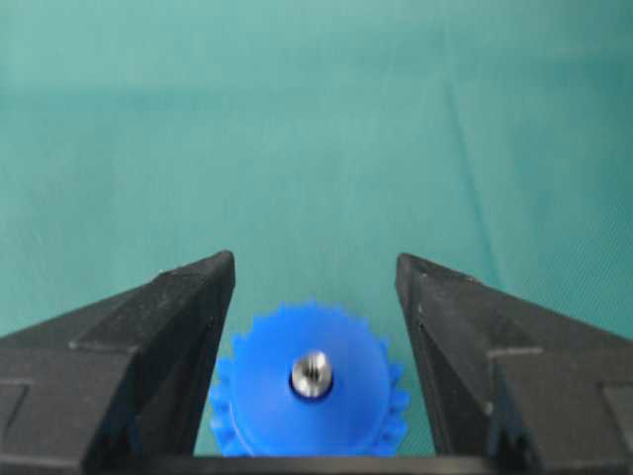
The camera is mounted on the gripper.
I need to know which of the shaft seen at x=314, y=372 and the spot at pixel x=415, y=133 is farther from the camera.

the spot at pixel x=415, y=133

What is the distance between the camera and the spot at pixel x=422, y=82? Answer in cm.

about 31.5 cm

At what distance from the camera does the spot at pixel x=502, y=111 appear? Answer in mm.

about 308 mm

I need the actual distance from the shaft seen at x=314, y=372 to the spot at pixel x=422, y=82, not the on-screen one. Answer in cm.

about 17.8 cm

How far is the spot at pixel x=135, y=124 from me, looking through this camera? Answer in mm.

about 296 mm

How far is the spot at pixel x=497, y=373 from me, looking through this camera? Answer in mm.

about 96 mm

